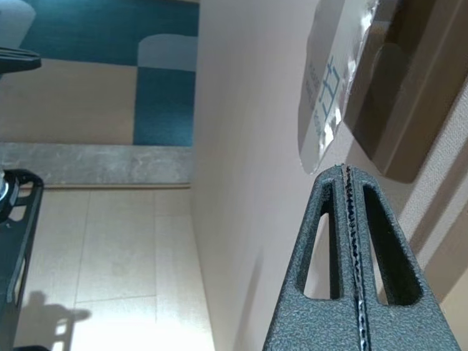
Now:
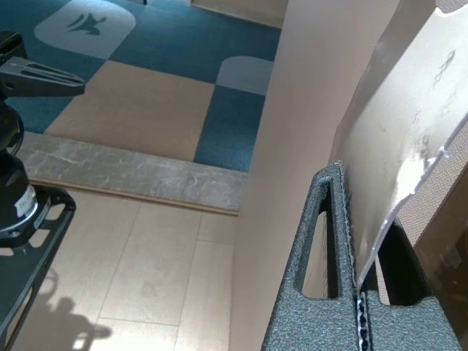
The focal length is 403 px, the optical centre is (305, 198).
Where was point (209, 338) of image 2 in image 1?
[187, 300]
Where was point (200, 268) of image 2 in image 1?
[164, 240]
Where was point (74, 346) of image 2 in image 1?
[57, 331]
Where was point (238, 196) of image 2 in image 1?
[186, 170]
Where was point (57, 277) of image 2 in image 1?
hidden
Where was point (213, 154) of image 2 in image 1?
[151, 134]
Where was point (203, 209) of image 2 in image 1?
[154, 187]
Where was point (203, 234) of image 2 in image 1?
[159, 210]
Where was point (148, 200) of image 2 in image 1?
[97, 188]
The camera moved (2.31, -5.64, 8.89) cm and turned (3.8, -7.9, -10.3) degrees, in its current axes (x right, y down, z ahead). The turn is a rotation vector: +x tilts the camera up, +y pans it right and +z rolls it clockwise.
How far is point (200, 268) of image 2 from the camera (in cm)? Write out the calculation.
Match in image 1: (164, 240)
Lens distortion: small
With the camera's turn undone = (164, 240) rotated by (-3.8, 7.9, 10.3) degrees = (216, 245)
Shift in y = 245 − 268 = -23 px
Pixels from centre = 245 − 198 = 47 px
Depth = (focal length × move down − pixels from centre × move ahead) / shift = (403 × (-5.64) − 47 × 8.89) / (-23) = (-2272.92 − 417.83) / (-23) = -2690.75 / (-23) = 117.0 cm
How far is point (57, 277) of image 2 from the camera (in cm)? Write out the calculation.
Match in image 1: hidden, so can't triangulate
Depth ≈ 106.1 cm
